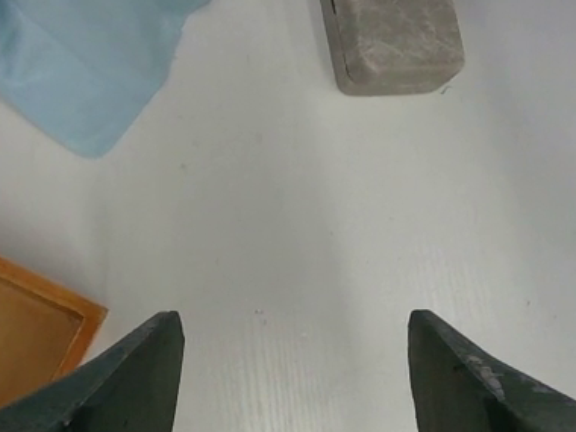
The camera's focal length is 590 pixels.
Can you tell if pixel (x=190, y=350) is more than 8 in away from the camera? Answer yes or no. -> Yes
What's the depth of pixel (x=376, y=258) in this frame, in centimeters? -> Approximately 31.9 cm.
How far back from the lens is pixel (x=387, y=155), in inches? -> It's 13.2 in away.
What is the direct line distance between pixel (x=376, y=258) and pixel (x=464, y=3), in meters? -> approx 0.179 m
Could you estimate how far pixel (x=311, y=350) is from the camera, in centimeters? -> Close to 29.7 cm.
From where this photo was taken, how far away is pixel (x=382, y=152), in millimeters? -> Roughly 335 mm from the viewpoint.
